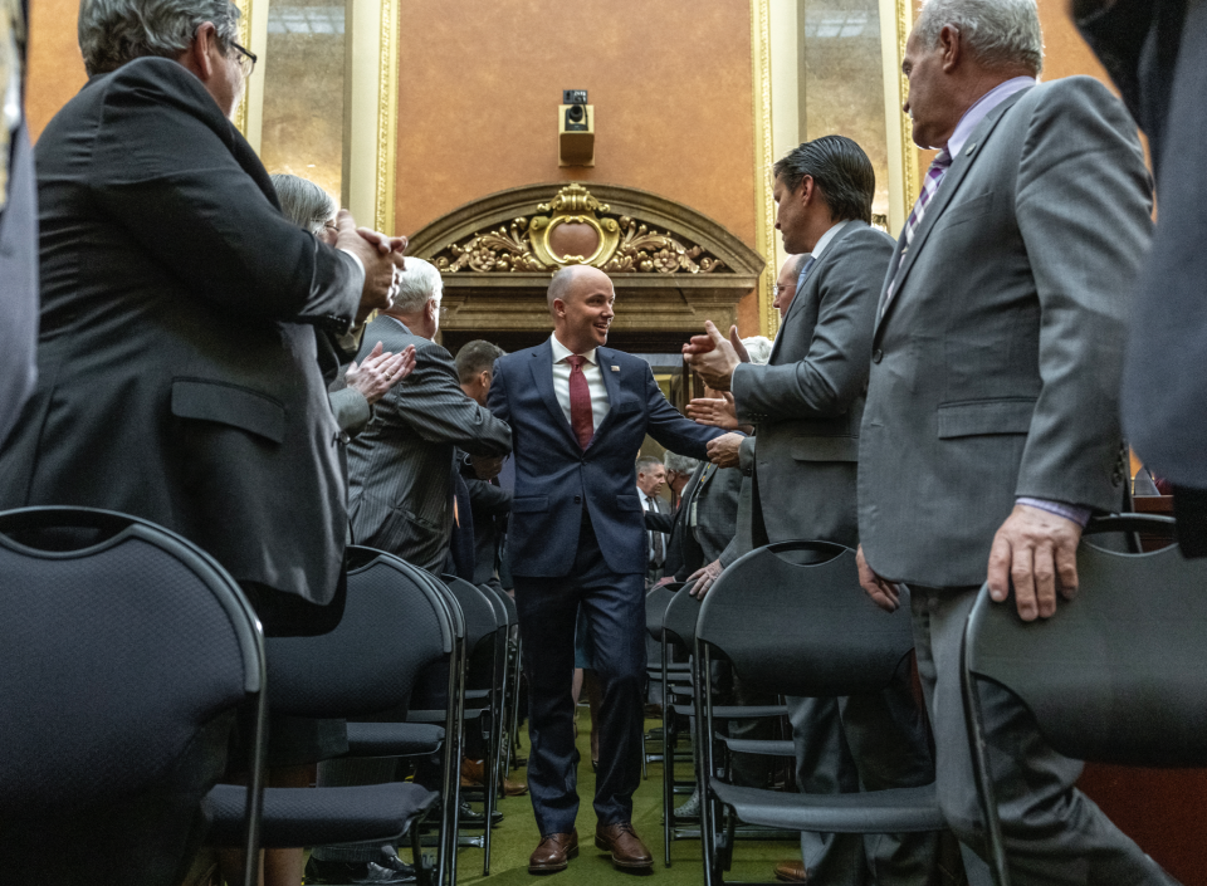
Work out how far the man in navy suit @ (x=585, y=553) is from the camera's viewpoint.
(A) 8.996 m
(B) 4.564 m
(B)
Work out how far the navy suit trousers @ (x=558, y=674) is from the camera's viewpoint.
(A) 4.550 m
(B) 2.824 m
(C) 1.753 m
(A)
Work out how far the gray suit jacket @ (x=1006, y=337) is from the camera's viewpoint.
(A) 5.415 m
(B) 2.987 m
(B)
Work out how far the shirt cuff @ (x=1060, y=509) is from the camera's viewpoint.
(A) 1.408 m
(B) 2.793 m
(B)
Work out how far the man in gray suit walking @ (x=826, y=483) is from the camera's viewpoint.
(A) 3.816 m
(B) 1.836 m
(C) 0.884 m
(A)
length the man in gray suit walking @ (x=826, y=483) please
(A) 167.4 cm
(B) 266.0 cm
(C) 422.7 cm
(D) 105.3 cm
(A)
